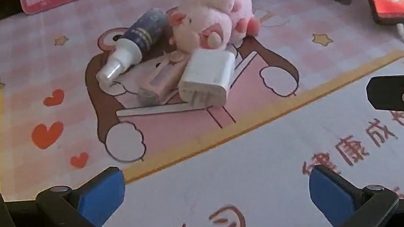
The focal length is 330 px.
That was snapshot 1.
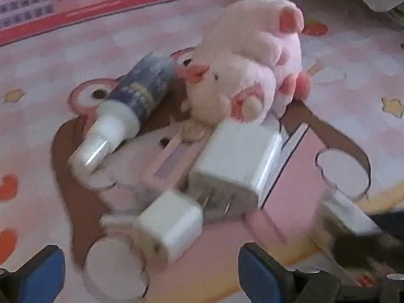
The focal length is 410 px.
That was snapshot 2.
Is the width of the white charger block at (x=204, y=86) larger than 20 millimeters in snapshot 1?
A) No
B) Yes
B
